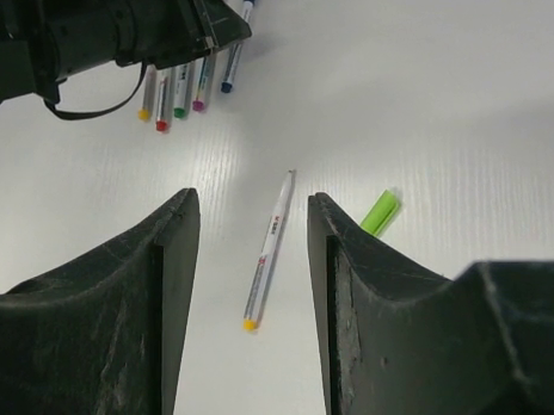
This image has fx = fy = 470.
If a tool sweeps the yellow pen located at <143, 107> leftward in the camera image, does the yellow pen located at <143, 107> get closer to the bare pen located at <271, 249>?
no
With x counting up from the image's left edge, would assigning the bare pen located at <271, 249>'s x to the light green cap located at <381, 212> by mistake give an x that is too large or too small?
too small
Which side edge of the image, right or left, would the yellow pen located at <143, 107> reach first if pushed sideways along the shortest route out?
left
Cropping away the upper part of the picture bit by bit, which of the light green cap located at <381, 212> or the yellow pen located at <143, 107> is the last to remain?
the light green cap
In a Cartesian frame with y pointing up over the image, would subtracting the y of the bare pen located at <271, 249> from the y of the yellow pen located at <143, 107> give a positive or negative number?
positive
